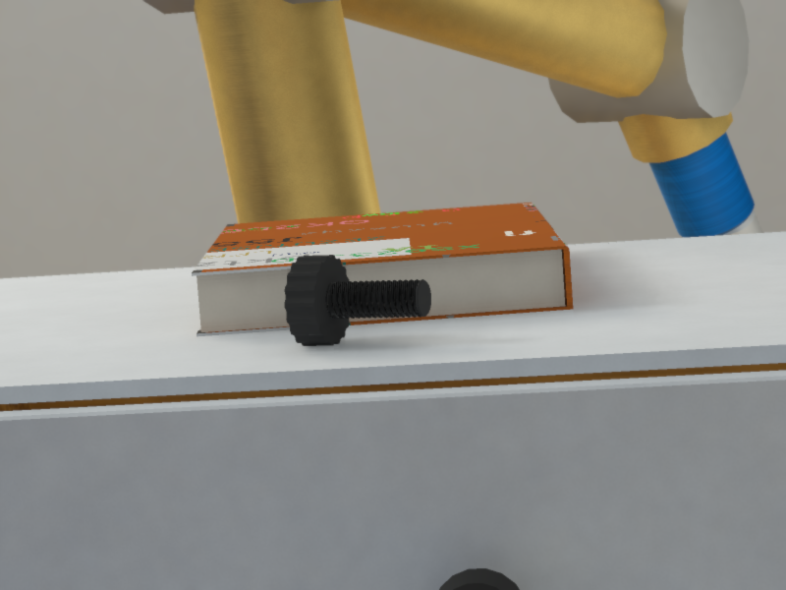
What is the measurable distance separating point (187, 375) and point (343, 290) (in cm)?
6.3

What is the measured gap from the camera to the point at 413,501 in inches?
26.85

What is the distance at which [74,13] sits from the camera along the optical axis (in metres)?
4.788

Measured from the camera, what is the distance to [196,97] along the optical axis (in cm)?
473.9

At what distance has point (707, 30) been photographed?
159.5 centimetres

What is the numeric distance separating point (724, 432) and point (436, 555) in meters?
0.091

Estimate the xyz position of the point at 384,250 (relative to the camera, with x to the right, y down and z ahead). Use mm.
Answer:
(-3, -16, 814)

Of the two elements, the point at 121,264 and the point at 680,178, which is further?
the point at 121,264

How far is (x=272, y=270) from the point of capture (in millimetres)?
786

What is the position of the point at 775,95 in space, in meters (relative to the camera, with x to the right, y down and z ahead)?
(0.724, -0.376, 4.417)

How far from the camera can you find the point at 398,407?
67.9 cm

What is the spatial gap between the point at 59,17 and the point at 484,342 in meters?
4.178

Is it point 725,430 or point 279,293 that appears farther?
point 279,293

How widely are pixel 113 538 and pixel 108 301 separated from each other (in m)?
0.230

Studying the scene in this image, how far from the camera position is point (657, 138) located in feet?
5.342

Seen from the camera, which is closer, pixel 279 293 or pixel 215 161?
pixel 279 293

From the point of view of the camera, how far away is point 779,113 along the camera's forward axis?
174.00 inches
